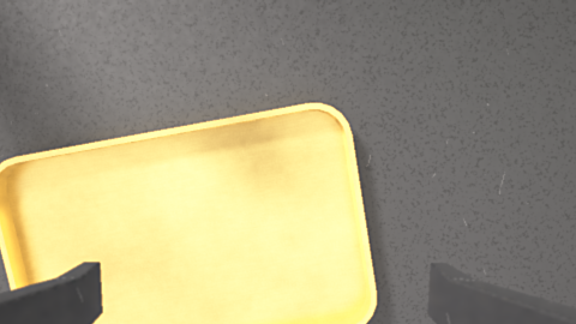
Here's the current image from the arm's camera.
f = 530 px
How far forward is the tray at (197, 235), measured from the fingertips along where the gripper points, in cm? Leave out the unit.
25.7
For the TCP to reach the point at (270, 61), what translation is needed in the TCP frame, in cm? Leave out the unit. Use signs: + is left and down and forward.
-0.4, -9.8, 26.2
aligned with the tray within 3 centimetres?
Nope.
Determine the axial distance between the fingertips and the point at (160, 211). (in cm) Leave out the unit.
25.8
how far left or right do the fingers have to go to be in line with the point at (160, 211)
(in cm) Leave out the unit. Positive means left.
8.4
